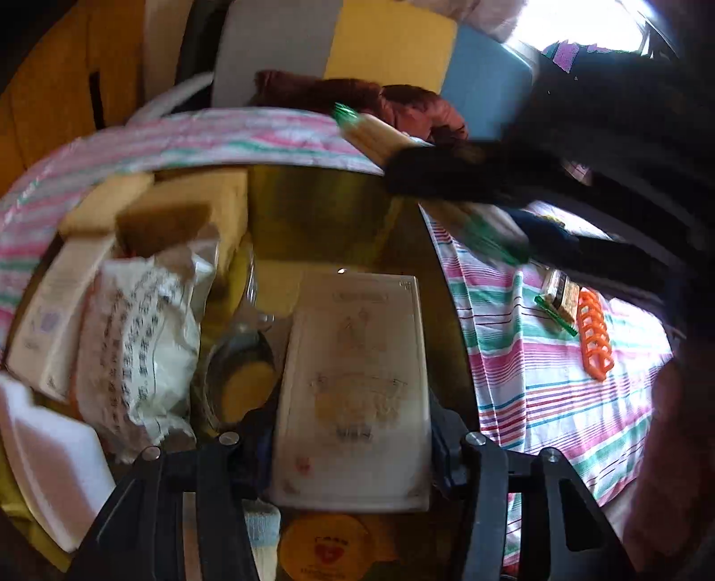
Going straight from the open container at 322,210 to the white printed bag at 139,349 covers 16.6 centimetres.
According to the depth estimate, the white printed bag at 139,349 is 7.6 centimetres from the camera.
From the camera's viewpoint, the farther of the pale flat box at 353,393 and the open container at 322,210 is the open container.
